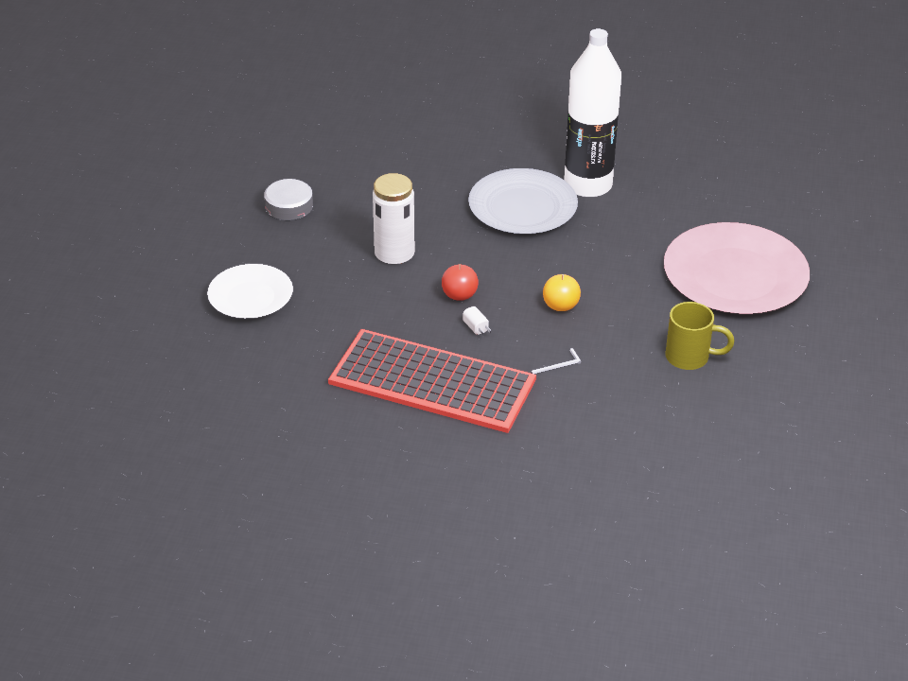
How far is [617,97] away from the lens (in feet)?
9.628

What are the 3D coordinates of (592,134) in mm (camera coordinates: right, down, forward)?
(242, -359, 2960)

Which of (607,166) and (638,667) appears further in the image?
(607,166)

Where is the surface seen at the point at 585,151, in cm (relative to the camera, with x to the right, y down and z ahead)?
(23.2, -33.2, 298.6)

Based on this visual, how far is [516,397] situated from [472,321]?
0.185m

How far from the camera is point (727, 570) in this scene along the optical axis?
238.9 centimetres

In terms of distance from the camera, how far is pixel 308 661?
2.266m

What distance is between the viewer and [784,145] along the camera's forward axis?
317.4cm

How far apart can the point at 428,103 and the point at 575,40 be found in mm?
377

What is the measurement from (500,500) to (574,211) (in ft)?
2.283

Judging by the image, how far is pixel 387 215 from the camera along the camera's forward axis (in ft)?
9.270

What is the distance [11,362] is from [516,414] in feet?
2.667

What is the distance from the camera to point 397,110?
10.679 ft

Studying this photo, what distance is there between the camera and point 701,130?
126.36 inches

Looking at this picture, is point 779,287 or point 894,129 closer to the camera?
point 779,287

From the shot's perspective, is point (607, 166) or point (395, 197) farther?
point (607, 166)

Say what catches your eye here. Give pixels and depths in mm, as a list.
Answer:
- plate (250,290): 2840 mm
- bottle (592,118): 2938 mm

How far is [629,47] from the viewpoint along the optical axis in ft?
11.248
